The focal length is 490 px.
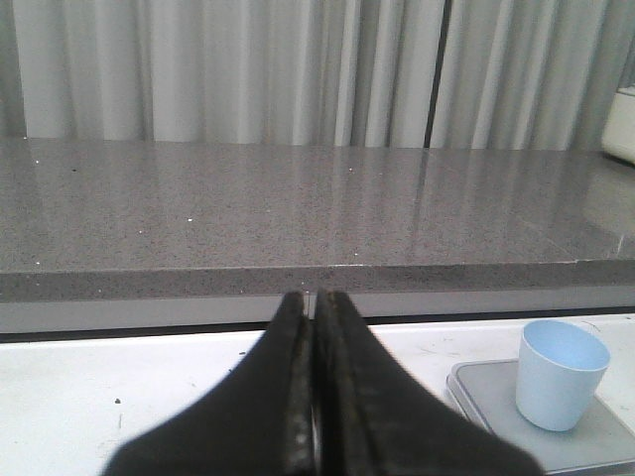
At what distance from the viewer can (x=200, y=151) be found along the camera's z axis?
109.5 centimetres

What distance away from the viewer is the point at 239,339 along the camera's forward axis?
2.057 feet

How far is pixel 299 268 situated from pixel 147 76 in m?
0.731

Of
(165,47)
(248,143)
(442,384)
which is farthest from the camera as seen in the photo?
(248,143)

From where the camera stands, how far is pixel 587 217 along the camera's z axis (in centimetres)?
84.1

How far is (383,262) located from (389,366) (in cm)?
56.2

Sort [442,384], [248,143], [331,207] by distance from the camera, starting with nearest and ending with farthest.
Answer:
[442,384]
[331,207]
[248,143]

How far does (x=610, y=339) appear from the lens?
67.7cm

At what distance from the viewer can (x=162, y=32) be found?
1.048m

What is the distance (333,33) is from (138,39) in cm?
43.9

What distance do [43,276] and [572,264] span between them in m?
0.681

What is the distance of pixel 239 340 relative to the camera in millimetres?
625

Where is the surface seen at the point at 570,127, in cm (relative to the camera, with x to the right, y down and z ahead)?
(65.8, -23.2, 128.3)

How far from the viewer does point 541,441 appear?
45.3cm

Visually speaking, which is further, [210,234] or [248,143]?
[248,143]

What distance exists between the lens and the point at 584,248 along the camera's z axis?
72.1 cm

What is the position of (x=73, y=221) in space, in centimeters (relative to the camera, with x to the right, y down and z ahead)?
(-35.1, 0.8, 70.5)

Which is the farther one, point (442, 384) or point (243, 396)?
point (442, 384)

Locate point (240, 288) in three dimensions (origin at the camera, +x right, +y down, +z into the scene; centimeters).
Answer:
(-9.9, 9.1, 61.7)

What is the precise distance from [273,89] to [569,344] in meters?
0.884

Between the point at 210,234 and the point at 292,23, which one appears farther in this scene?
the point at 292,23

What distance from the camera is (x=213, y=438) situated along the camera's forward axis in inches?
2.39

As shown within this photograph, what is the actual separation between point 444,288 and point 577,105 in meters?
0.865
